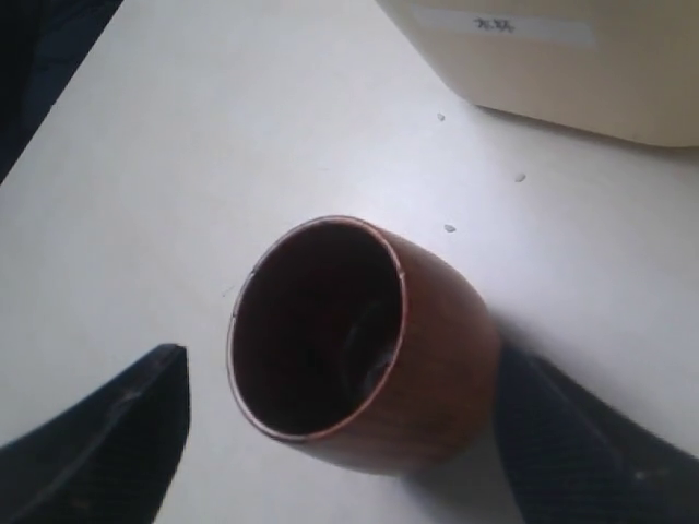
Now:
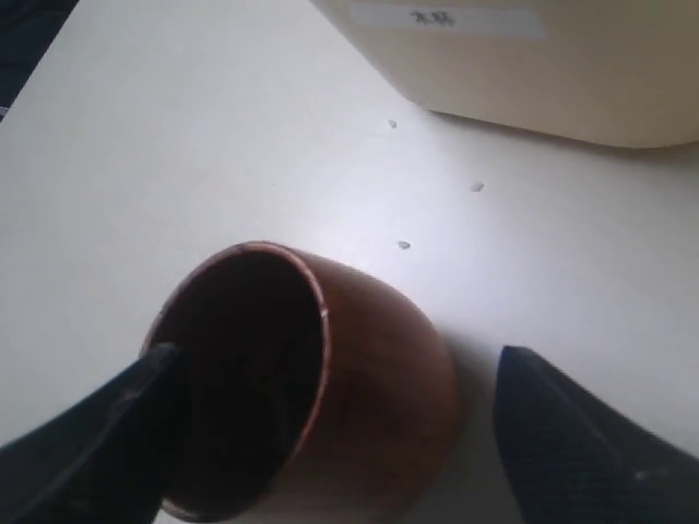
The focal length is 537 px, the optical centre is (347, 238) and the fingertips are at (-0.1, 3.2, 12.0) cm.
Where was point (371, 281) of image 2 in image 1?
[433, 256]
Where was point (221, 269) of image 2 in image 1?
[305, 238]
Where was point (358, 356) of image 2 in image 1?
[430, 313]
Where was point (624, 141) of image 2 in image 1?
[658, 140]
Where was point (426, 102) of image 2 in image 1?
[475, 98]
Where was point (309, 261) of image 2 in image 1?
[384, 233]
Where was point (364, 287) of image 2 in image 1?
[429, 259]
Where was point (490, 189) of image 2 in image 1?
[532, 180]
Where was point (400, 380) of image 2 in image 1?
[460, 338]
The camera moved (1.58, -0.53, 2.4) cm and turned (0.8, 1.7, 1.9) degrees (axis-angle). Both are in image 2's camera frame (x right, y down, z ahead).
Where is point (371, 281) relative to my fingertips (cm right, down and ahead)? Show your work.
Same point in image 1: (433, 256)
Lens distortion: small
With the camera's turn undone = (433, 256) rotated by (-0.8, -1.7, -1.9) degrees = (417, 261)
Parallax in x = 417 − 371 = 46 px
Pixels from centre = 417 − 347 = 70 px
Depth = (focal length × move right − pixels from centre × move ahead) / parallax = (537 × 1.58 − 70 × 2.4) / 46 = (848.46 − 168) / 46 = 680.46 / 46 = 14.8 cm
Right of the camera = (x − centre x) × depth / focal length = (371 − 347) × 14.8 / 537 = 0.7 cm
Down from the camera = (y − centre y) × depth / focal length = (281 − 238) × 14.8 / 537 = 1.2 cm
Offset = (right, down, depth) − fingertips = (0.7, 1.2, 14.8) − (-0.1, 3.2, 12.0) = (0.8, -2.0, 2.8) cm
Is that point where the fingertips would close? no
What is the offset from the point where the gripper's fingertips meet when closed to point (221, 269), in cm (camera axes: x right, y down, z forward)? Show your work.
Same point in image 1: (305, 238)
Lens distortion: small
With the camera's turn undone = (305, 238) rotated by (-0.8, -1.7, -1.9) degrees = (289, 247)
Parallax in x = 289 − 221 = 68 px
Pixels from centre = 289 − 347 = -58 px
Depth = (focal length × move right − pixels from centre × move ahead) / parallax = (537 × 1.58 − (-58) × 2.4) / 68 = (848.46 − (-139.2)) / 68 = 987.66 / 68 = 14.5 cm
Right of the camera = (x − centre x) × depth / focal length = (221 − 347) × 14.5 / 537 = -3.4 cm
Down from the camera = (y − centre y) × depth / focal length = (269 − 238) × 14.5 / 537 = 0.8 cm
Offset = (right, down, depth) − fingertips = (-3.4, 0.8, 14.5) − (-0.1, 3.2, 12.0) = (-3.3, -2.4, 2.5) cm
Is that point where the fingertips would close? no
